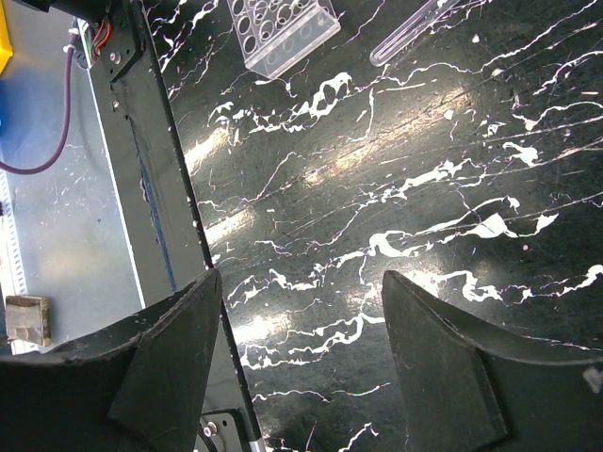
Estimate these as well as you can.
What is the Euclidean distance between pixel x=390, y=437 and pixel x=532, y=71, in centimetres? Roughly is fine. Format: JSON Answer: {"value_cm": 27}
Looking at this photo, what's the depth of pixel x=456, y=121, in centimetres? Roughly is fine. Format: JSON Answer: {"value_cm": 24}
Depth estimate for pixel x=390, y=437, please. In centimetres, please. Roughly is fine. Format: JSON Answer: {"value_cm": 28}
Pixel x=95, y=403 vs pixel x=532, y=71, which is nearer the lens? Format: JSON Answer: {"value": "pixel x=95, y=403"}
